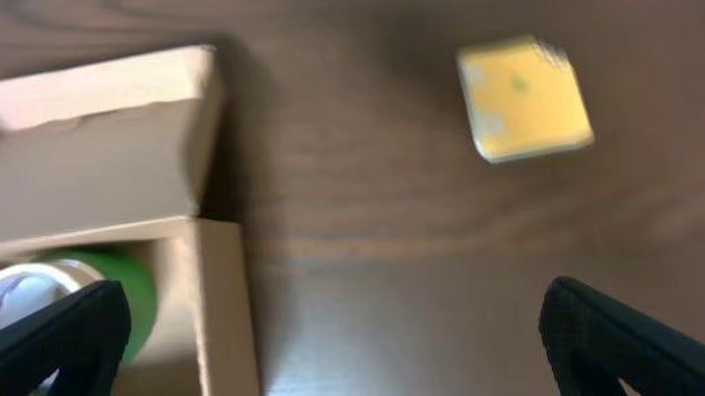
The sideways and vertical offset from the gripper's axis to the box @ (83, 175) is 16.4 cm to the left and 6.1 cm down.
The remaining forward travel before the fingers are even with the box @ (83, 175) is 18.0 cm.
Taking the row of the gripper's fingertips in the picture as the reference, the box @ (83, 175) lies above it.
